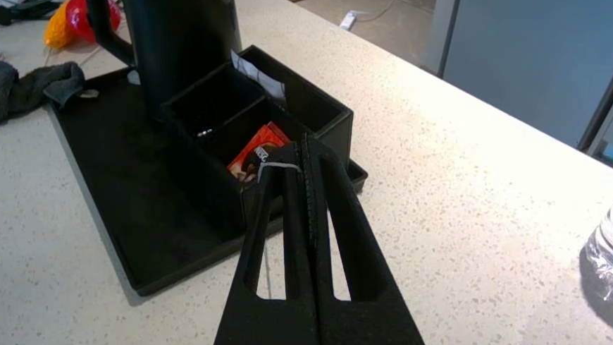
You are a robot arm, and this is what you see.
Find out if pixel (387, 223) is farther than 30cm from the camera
yes

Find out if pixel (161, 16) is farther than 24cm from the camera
yes

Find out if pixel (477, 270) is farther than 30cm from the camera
yes

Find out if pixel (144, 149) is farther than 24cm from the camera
yes

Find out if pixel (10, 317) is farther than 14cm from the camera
yes

